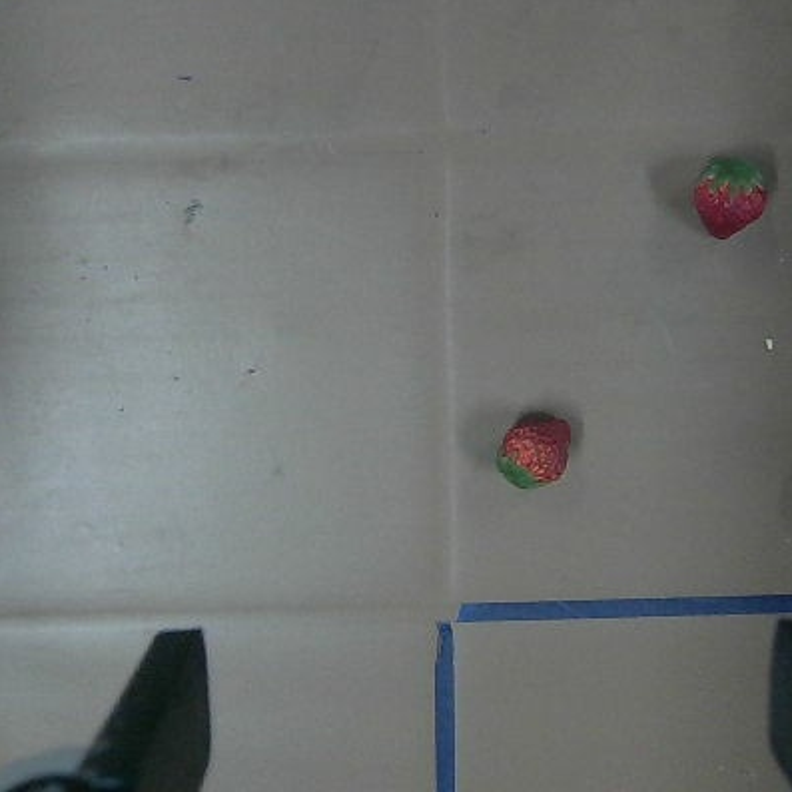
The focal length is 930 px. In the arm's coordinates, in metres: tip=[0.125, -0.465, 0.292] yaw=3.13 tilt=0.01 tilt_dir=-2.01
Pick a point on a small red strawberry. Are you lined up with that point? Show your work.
Small red strawberry: pixel (537, 443)
Spot straight below the gripper: (442, 384)
Error right in the picture ≈ 0.041 m
Error up in the picture ≈ -0.023 m
Picture right, in the arm's axes = (cos(yaw), sin(yaw)) = (cos(3.13), sin(3.13)) = (-1.000, 0.012)
Picture up, in the arm's axes = (-sin(yaw), cos(yaw)) = (-0.012, -1.000)
Move = error right × picture right + error up × picture up = 0.041 × (-1.000, 0.012) + (-0.023) × (-0.012, -1.000) = (-0.041, 0.023) m
Target = tip + move = (0.125, -0.465) + (-0.041, 0.023) = (0.084, -0.442) m
Distance to move = √((-0.041)² + 0.023²) = 0.047 m
Lined up (within 0.02 m)? 0.047 ≥ 0.02, so no
